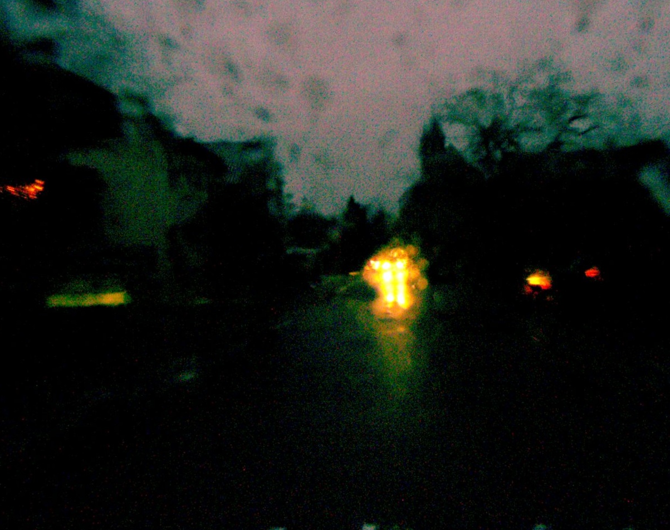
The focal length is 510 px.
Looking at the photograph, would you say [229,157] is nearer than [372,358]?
No

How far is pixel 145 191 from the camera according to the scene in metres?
19.3

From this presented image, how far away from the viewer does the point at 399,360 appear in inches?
327

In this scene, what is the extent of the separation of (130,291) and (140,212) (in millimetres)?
4246

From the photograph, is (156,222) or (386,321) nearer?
(386,321)

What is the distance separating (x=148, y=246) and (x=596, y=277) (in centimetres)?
1536

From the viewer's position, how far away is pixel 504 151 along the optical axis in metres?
28.2

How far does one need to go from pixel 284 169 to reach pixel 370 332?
16984mm

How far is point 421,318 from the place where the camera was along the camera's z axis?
1398 cm

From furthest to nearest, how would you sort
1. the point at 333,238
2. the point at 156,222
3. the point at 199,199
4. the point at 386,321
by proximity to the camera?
the point at 333,238 > the point at 199,199 > the point at 156,222 > the point at 386,321

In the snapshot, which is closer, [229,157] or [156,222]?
[156,222]

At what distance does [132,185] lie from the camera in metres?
19.3

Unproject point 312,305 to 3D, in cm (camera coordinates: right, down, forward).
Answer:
(-85, 155, 1915)

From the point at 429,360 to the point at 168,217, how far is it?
15.2m

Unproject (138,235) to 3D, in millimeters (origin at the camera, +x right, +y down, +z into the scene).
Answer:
(-7247, -1062, 19379)

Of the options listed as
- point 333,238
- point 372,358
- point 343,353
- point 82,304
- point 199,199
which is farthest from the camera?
point 333,238

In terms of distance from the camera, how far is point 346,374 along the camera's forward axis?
7.59 m

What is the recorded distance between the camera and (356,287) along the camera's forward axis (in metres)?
30.5

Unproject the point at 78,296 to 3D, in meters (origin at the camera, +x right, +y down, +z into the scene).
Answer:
(-7.58, 0.96, 15.58)

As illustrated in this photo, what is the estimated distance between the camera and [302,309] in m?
17.5

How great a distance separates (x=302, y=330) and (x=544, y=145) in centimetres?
2525

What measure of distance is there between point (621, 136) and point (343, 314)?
11.4 meters

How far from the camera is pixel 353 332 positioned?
39.1 feet
